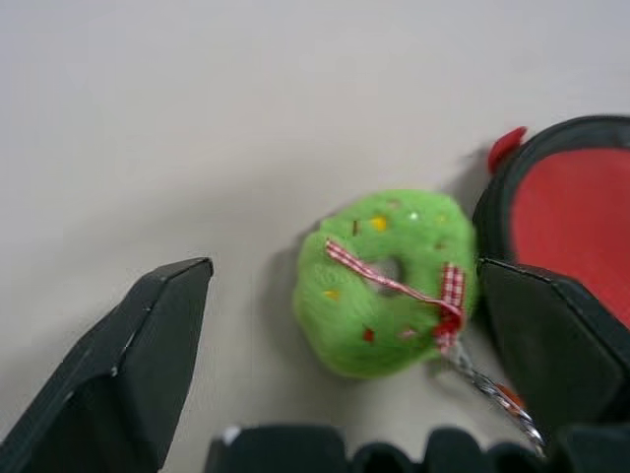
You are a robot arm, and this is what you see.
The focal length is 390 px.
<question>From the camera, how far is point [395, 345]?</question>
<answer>11.4 centimetres</answer>
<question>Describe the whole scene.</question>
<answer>A gripper with two dark jaws is open over a plain, pale surface. Between the jaws is a fuzzy green donut-shaped charm with colourful specks, a red and white checked ribbon and a twisted cord. A round red item with a black edge and a small red tab is partly visible on the right.</answer>
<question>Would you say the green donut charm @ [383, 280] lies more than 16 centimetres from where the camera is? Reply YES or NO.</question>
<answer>NO</answer>
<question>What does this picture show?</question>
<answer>A plush green donut charm lies on a pale surface between the dark jaws of a gripper, next to a round red and black item.</answer>
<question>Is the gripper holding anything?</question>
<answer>No, its jaws are open and don't appear to be gripping anything.</answer>
